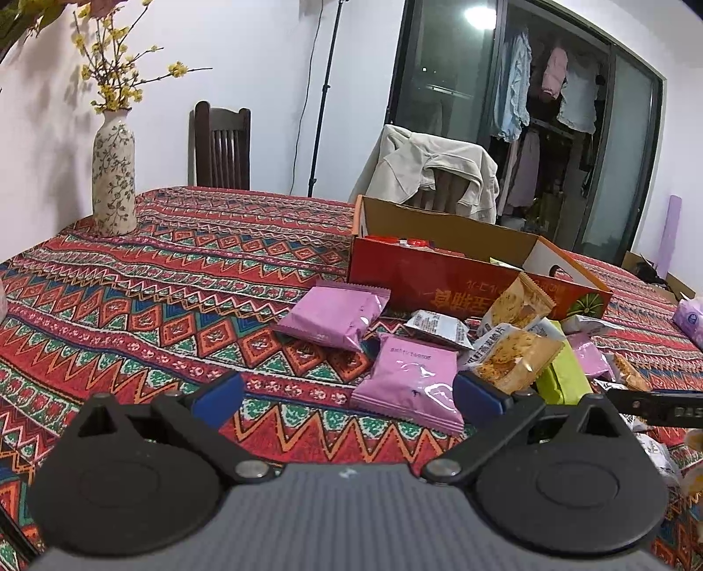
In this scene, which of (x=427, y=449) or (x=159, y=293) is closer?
(x=427, y=449)

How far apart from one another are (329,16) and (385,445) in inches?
80.14

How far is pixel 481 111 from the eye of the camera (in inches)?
70.36

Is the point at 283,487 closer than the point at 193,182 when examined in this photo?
Yes

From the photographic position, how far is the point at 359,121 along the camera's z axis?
174.6 cm

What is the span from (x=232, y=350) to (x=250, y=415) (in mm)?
66

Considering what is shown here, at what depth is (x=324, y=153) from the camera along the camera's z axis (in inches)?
70.01

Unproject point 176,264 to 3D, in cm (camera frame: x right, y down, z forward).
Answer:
(-20.3, -3.4, 34.9)

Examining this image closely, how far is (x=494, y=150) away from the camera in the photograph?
284.6 centimetres

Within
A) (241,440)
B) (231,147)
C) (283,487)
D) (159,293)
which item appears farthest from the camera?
(231,147)

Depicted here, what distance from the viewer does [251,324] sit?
0.27 metres

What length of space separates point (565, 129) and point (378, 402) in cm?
385.7

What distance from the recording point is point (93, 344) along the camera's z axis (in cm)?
20.2

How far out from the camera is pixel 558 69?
1.84 m

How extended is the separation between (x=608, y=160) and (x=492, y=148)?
1.26 metres

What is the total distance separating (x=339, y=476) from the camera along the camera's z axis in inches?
2.27

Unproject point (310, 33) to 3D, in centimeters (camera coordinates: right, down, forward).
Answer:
(-21.3, -143.1, 138.7)

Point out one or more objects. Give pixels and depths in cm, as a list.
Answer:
- beige jacket (403, 167): 118.8 cm
- pink packet (413, 382): 21.0 cm
- dark wooden chair (221, 149): 93.5 cm
- open orange cardboard box (439, 281): 31.1 cm
- flowered vase (113, 175): 35.7 cm
